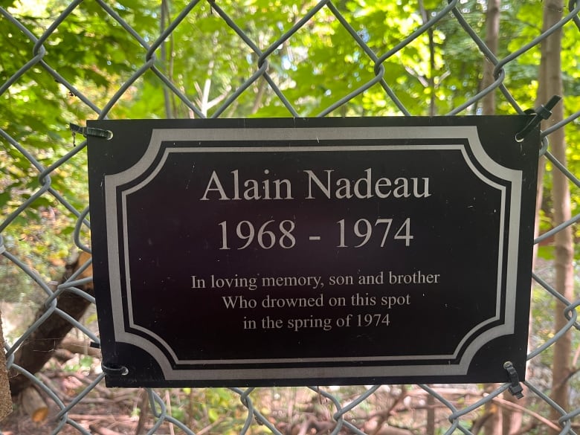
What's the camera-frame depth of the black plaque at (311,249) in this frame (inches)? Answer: 12.1
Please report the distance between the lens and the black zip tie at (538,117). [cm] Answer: 29.8
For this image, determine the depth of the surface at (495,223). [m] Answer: 0.308
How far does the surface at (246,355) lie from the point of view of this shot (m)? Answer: 0.316
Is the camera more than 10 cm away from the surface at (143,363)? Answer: Yes.
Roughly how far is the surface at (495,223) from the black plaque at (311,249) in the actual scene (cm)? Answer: 11.1
